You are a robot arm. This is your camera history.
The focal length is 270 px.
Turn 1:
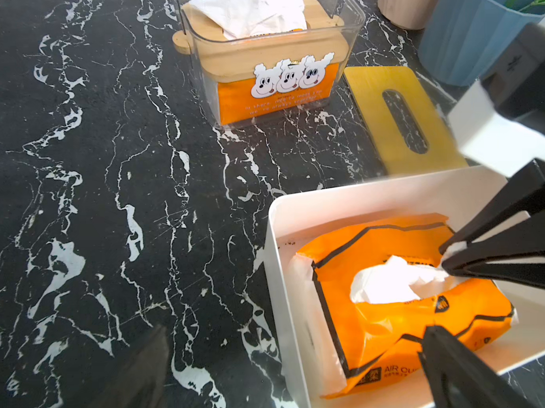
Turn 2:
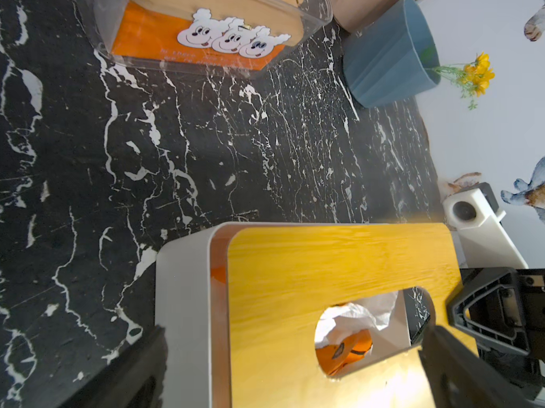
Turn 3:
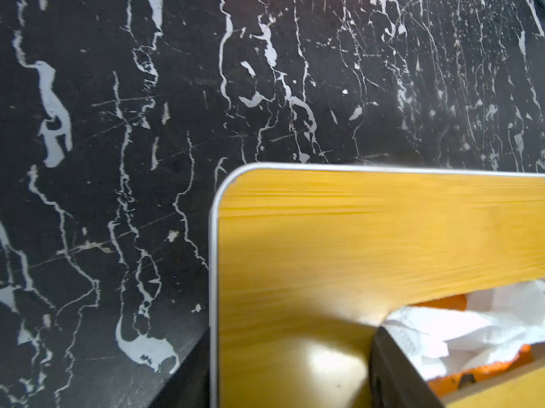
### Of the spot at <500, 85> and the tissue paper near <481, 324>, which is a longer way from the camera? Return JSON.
{"result": "spot at <500, 85>"}

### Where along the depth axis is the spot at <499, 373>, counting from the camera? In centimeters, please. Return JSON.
{"result_cm": 10.6}

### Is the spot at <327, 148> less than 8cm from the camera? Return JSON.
{"result": false}

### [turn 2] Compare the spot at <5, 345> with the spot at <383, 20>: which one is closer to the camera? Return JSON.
{"result": "spot at <5, 345>"}

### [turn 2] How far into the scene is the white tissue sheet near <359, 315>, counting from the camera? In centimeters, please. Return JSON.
{"result_cm": 18.0}

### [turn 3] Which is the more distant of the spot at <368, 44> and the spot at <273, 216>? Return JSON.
{"result": "spot at <368, 44>"}

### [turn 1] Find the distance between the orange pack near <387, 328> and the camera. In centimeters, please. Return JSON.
{"result_cm": 15.4}

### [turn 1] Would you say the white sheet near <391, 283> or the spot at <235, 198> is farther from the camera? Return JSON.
{"result": "spot at <235, 198>"}

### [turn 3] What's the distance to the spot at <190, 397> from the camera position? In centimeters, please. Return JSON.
{"result_cm": 6.9}

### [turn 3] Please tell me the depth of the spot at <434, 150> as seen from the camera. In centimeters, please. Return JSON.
{"result_cm": 21.4}

